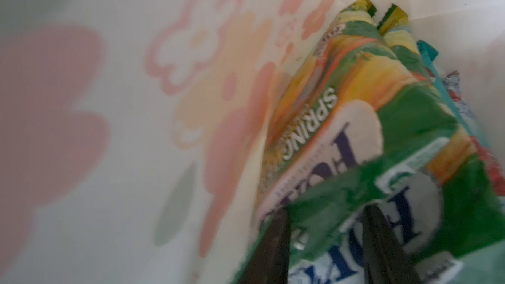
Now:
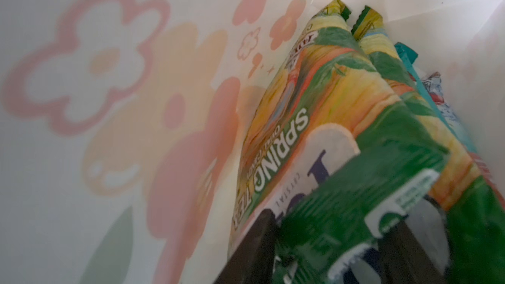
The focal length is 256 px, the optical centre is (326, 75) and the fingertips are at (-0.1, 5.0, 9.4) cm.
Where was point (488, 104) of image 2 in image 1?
[504, 103]
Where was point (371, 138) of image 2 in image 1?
[391, 111]
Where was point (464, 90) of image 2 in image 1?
[482, 89]
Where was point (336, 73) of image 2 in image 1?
[361, 58]
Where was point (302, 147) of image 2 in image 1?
[331, 121]
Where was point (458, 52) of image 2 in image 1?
[478, 53]
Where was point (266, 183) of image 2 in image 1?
[293, 153]
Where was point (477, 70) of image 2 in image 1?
[496, 71]
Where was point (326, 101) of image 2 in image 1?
[351, 81]
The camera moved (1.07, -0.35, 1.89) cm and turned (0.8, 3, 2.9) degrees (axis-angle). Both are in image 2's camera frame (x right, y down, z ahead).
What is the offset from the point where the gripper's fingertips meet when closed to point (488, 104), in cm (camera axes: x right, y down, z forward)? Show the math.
Match in image 1: (504, 103)
Lens distortion: small
With the camera's turn undone = (504, 103) rotated by (-0.8, -3, -2.9) degrees = (486, 97)
Parallax in y = 97 - 104 = -7 px, too small to triangulate
Estimated depth ≈ 17.3 cm
Right of the camera ≈ 11.0 cm
Down from the camera ≈ 1.8 cm
From the fingertips = (right, down, depth) - fingertips = (11.0, 1.8, 17.3) - (-0.1, 5.0, 9.4) = (11.1, -3.2, 7.9) cm
Between the fingers? no
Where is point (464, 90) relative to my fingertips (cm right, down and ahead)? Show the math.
Match in image 1: (482, 89)
Lens distortion: small
With the camera's turn undone = (482, 89) rotated by (-0.8, -3, -2.9) degrees = (465, 85)
Parallax in y = 85 - 90 = -5 px, too small to triangulate
Estimated depth ≈ 18.5 cm
Right of the camera = (x - centre x) * depth / focal length = (464 - 326) * 18.5 / 256 = 10.0 cm
Down from the camera = (y - centre y) * depth / focal length = (90 - 75) * 18.5 / 256 = 1.1 cm
From the fingertips = (right, down, depth) - fingertips = (10.0, 1.1, 18.5) - (-0.1, 5.0, 9.4) = (10.1, -3.9, 9.1) cm
Between the fingers? no
